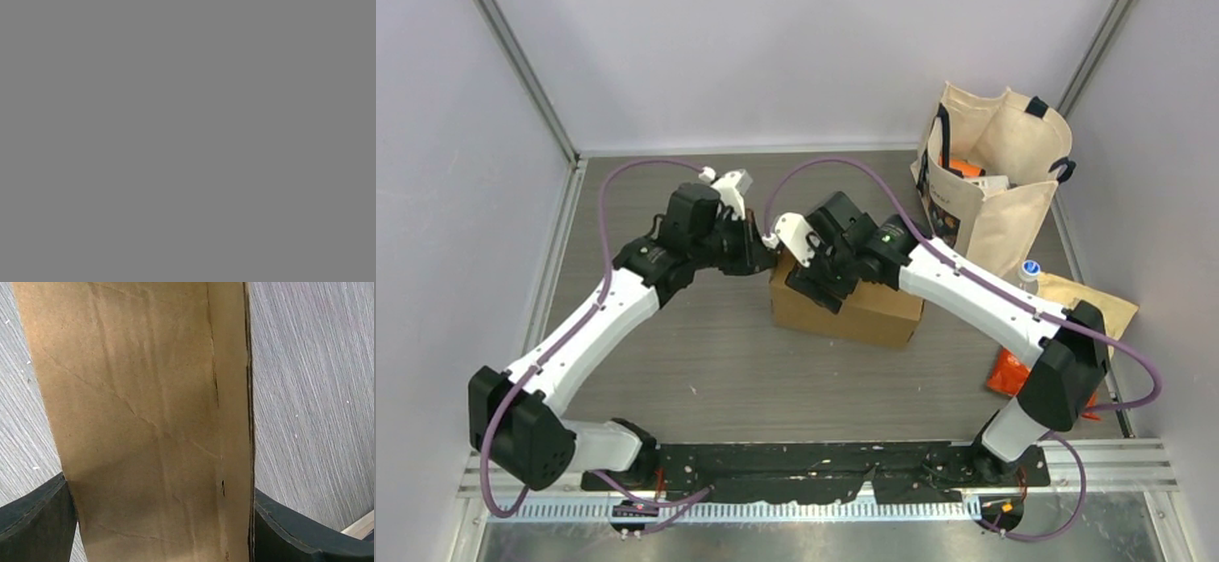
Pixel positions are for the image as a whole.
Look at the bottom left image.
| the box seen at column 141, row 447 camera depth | 0.118 metres. |
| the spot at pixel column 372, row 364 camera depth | 0.356 metres. |
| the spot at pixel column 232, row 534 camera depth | 0.123 metres. |
